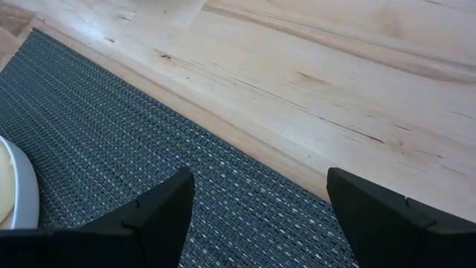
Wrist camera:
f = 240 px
Please say if the white plate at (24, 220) is on the left or right of the tool.
=> left
how far ahead of the gripper tips is the white plate along its axis
Answer in centimetres.
=> about 4.4 cm
Figure out if the end effector must move up or down in its own image frame to point at the white plate.
=> down
